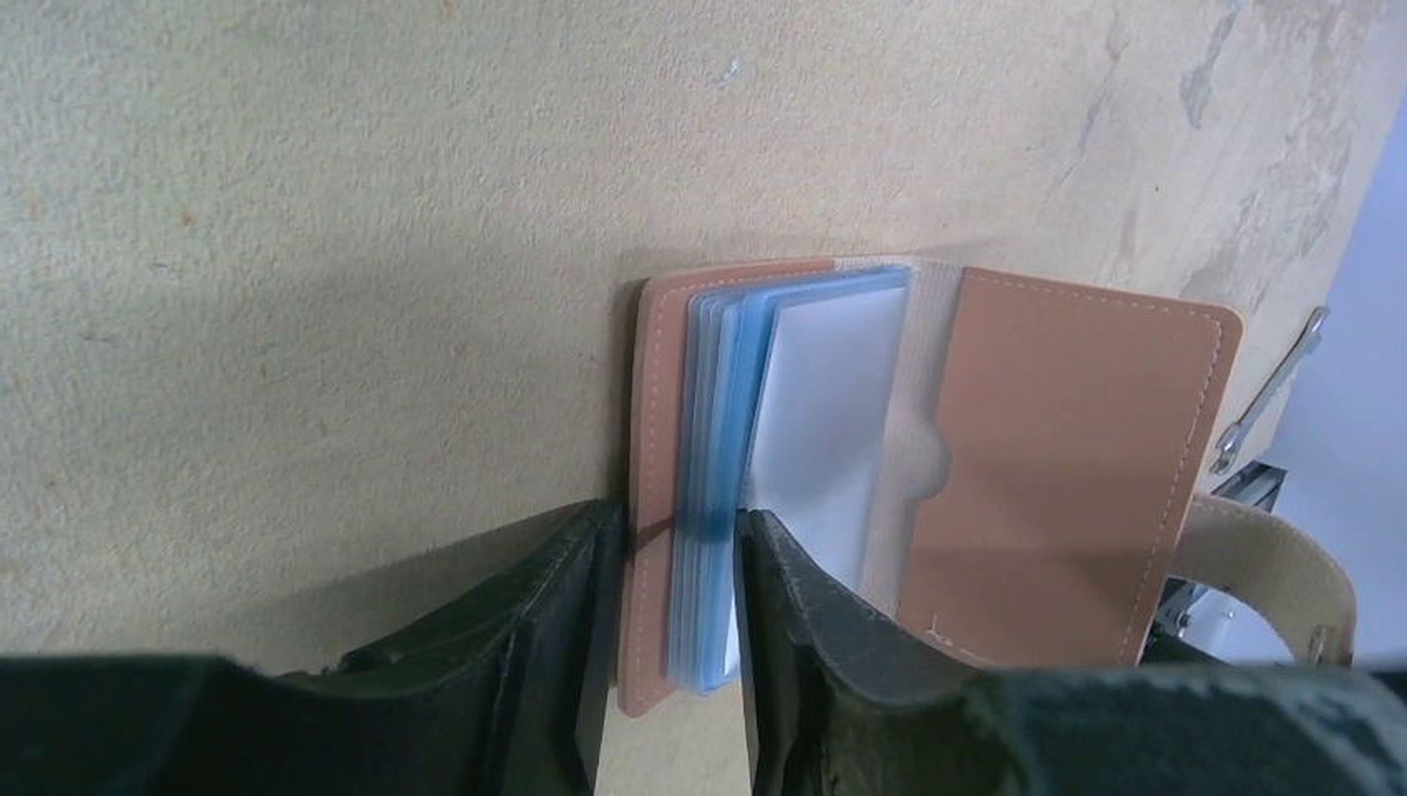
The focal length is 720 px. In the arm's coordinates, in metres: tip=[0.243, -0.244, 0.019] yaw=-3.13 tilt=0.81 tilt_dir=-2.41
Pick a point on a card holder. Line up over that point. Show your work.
Card holder: pixel (1057, 377)
Where the gripper would land: (656, 507)
Offset right in the picture ≈ 0.096 m
Offset up in the picture ≈ 0.020 m
Picture right, in the arm's axes = (cos(yaw), sin(yaw)) = (cos(-3.13), sin(-3.13)) = (-1.000, -0.012)
Picture up, in the arm's axes = (-sin(yaw), cos(yaw)) = (0.012, -1.000)
Move = offset right · picture right + offset up · picture up = 0.096 · (-1.000, -0.012) + 0.020 · (0.012, -1.000) = (-0.096, -0.021) m
Goal = tip + move = (0.243, -0.244) + (-0.096, -0.021) = (0.147, -0.265) m
Length of the move = √((-0.096)² + (-0.021)²) = 0.098 m
Lined up before moving (within 0.02 m)? 0.098 ≥ 0.02, so no
